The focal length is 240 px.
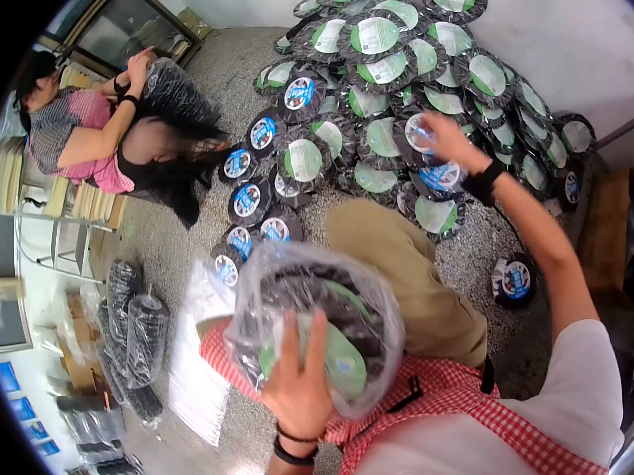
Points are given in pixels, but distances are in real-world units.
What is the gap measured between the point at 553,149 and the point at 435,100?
1.539 feet

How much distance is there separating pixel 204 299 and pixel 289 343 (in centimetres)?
83.9

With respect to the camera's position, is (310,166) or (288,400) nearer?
(288,400)

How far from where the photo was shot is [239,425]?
0.89 meters

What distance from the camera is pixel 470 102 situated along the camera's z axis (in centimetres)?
50.1

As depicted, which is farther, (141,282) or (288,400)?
(141,282)

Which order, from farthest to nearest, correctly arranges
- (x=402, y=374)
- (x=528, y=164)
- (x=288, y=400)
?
(x=528, y=164), (x=402, y=374), (x=288, y=400)

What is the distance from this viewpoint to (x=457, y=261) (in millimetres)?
685

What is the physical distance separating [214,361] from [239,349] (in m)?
0.14

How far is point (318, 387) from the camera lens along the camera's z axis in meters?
0.21

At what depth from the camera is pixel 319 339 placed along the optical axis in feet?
0.74

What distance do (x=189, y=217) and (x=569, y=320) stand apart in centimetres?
124.3

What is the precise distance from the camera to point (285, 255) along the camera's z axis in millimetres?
287

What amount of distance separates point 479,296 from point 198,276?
3.558 feet

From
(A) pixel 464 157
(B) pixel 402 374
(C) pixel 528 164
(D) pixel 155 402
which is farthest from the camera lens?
(D) pixel 155 402

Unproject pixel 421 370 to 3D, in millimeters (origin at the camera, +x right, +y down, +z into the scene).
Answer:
(171, 226, 339)

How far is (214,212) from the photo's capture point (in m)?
0.96

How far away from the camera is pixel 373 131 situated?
658mm

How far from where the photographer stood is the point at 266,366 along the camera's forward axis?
268mm

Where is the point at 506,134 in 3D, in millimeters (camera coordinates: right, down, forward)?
(579, -337, 537)

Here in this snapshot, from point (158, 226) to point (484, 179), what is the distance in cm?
135.0

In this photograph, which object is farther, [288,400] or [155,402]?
[155,402]

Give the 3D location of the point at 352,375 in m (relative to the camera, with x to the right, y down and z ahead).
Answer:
(0.035, 0.151, 0.233)
